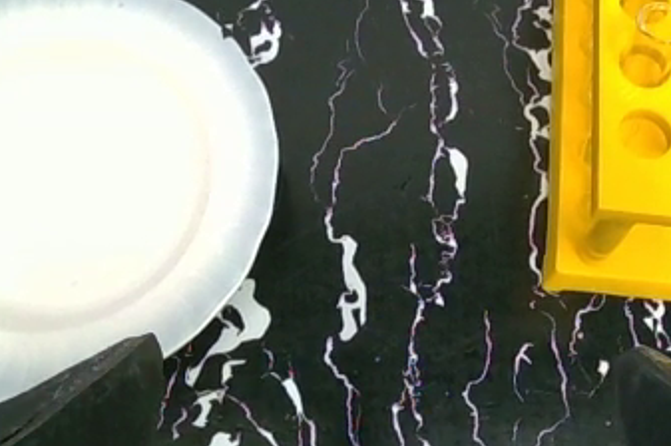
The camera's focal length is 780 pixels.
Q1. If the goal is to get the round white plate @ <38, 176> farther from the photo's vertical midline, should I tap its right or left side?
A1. Right

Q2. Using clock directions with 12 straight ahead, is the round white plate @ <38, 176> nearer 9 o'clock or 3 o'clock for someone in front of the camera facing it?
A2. 3 o'clock

